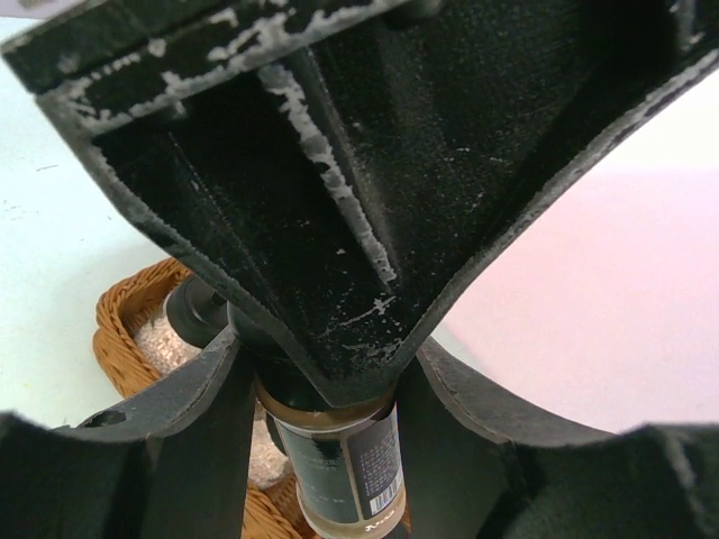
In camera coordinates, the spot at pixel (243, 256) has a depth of 7.4 centimeters.
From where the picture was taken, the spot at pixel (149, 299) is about 45.2 centimeters away.
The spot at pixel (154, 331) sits 38.6 centimeters from the camera.
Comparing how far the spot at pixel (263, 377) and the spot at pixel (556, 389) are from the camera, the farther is the spot at pixel (556, 389).
